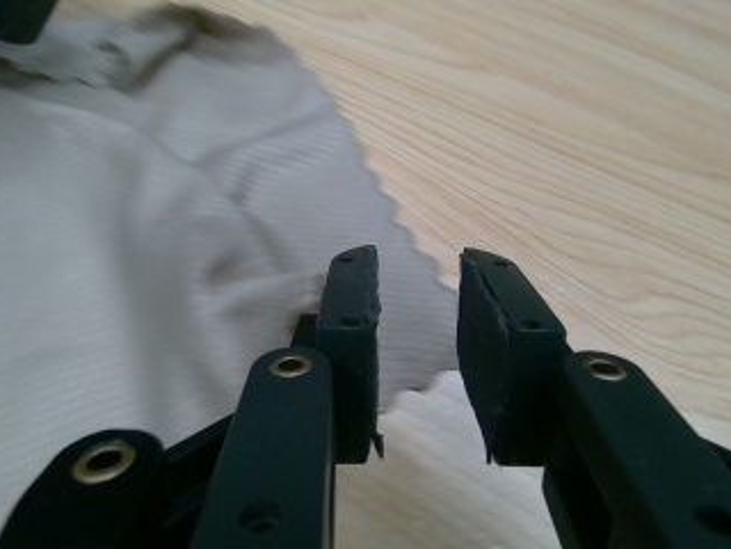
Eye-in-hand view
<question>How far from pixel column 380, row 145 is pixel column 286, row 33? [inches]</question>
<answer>3.2 in</answer>
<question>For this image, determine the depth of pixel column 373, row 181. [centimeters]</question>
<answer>18.5 cm</answer>
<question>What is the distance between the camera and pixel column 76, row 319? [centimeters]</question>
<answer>15.3 cm</answer>
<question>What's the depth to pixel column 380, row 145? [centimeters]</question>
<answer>19.5 cm</answer>
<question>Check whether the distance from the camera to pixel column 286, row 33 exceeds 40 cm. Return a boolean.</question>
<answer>false</answer>
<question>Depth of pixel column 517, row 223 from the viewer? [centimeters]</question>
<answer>17.8 cm</answer>
